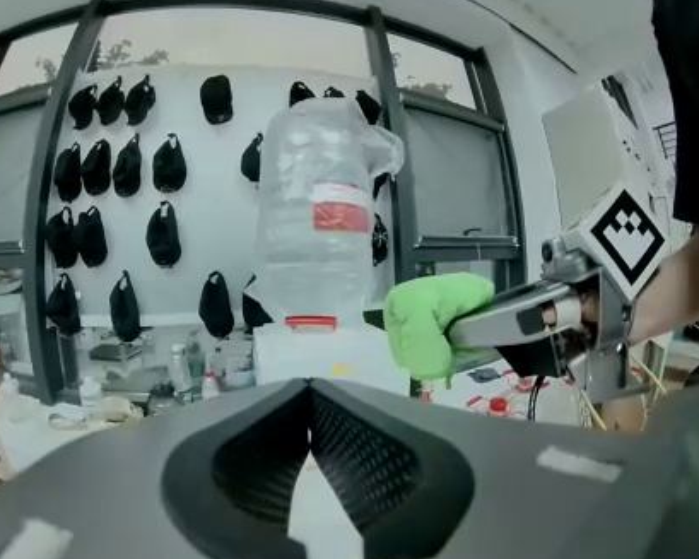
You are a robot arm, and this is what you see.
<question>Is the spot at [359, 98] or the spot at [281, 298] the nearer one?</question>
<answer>spot at [281, 298]</answer>
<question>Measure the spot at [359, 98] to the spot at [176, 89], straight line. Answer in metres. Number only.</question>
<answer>0.903</answer>
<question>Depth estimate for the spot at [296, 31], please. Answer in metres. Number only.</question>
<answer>1.035</answer>
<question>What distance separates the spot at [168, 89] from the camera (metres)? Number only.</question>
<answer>0.818</answer>
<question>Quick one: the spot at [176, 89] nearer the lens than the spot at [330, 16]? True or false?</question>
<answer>True.</answer>
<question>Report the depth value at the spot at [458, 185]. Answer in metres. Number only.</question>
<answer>1.355</answer>
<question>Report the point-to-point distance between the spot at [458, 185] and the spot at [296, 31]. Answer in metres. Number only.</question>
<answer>1.262</answer>
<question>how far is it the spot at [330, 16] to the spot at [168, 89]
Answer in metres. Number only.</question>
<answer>1.052</answer>
